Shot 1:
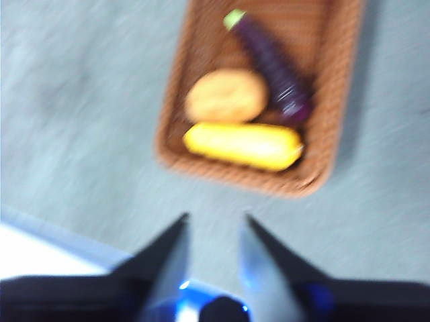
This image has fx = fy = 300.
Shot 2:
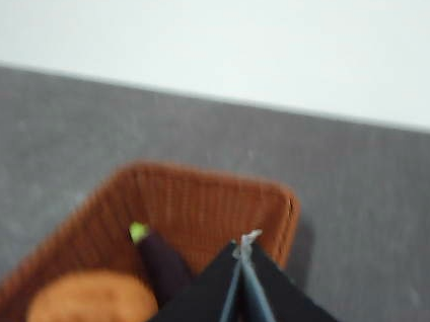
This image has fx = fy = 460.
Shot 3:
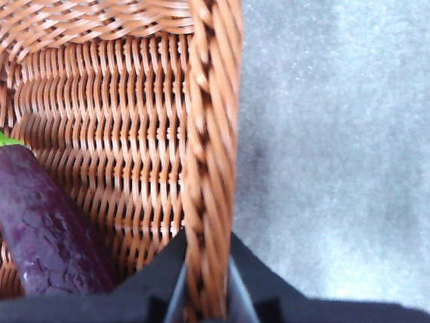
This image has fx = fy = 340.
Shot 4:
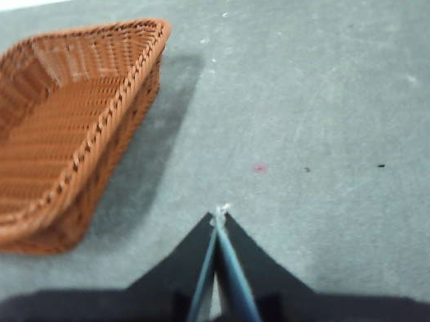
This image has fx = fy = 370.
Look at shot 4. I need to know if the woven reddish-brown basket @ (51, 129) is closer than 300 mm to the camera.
no

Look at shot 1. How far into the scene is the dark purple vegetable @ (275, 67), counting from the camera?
about 326 mm

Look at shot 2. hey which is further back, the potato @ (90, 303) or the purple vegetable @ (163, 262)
the purple vegetable

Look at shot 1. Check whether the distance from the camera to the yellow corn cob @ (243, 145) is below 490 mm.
yes

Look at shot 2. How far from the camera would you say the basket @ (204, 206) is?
about 487 mm

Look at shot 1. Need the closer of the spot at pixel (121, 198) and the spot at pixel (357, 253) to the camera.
the spot at pixel (357, 253)

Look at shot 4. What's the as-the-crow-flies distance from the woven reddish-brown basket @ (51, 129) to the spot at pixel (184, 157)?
about 164 mm

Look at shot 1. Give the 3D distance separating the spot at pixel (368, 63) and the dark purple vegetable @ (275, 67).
about 112 mm

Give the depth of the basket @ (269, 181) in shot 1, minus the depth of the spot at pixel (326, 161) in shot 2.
-343 mm

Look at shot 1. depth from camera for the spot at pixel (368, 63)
about 348 mm

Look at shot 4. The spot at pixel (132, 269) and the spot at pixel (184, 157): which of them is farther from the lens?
the spot at pixel (184, 157)

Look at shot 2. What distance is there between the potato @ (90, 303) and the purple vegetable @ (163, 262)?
about 76 mm

